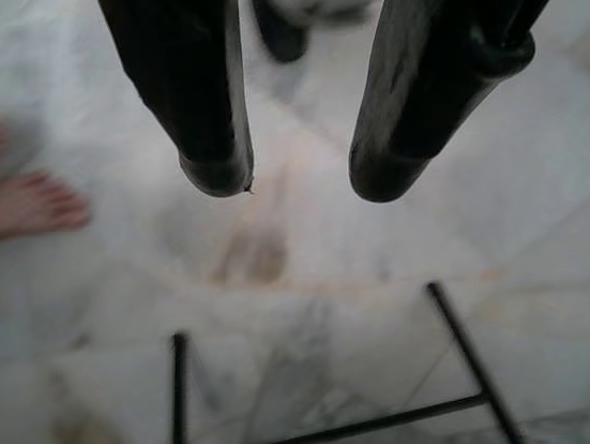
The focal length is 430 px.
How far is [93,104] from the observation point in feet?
1.888

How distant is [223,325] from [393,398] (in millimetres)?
335

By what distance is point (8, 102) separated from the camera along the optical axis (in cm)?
56.3

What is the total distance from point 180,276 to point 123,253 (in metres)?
0.087

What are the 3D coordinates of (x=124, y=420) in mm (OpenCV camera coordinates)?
(-291, 339, 727)

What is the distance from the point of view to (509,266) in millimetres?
732

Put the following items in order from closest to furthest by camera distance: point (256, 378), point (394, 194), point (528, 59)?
point (528, 59) < point (394, 194) < point (256, 378)

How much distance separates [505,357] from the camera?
30.48 inches

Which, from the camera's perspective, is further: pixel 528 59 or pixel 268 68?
pixel 268 68

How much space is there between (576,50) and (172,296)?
2.265 ft

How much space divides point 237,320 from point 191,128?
0.620 m

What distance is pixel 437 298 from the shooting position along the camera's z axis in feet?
2.236

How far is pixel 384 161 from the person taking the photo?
0.269 feet

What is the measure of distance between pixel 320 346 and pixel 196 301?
0.212 meters

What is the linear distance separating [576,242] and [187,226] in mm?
668

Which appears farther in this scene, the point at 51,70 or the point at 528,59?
the point at 51,70

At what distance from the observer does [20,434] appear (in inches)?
31.38

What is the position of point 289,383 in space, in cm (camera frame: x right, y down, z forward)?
(-0.9, 26.3, 70.0)

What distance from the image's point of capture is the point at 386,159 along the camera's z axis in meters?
0.081

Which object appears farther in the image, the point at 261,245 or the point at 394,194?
the point at 261,245

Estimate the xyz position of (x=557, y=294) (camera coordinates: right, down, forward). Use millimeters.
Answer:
(474, 131, 770)

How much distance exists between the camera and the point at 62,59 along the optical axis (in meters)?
0.561

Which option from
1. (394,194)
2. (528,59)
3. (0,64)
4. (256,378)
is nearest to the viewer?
(528,59)
